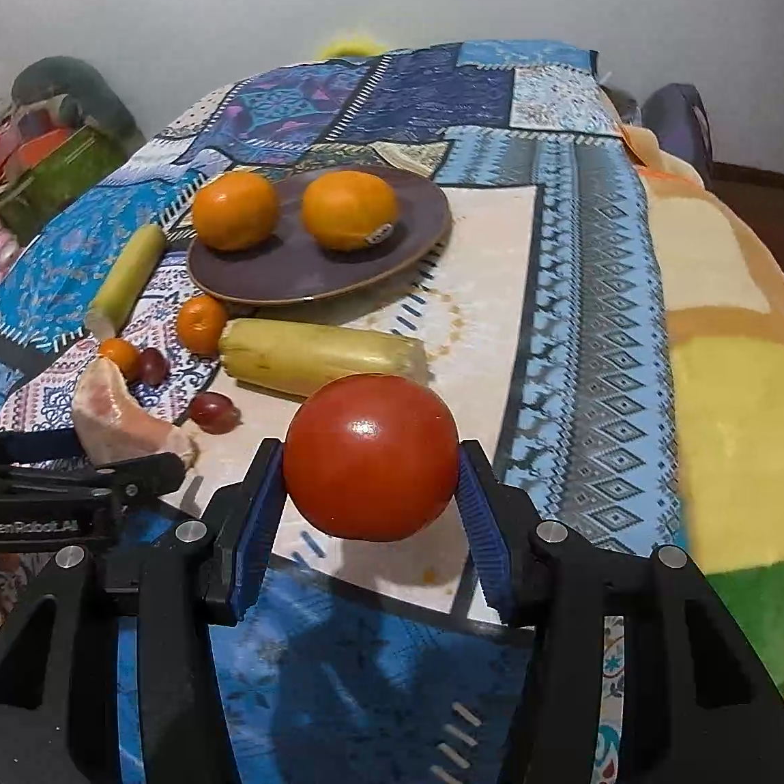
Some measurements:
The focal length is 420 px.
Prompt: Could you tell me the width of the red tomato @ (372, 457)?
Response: 4.8 cm.

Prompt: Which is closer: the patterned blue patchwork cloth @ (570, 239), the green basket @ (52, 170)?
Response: The patterned blue patchwork cloth.

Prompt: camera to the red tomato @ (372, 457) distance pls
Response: 10.0 cm.

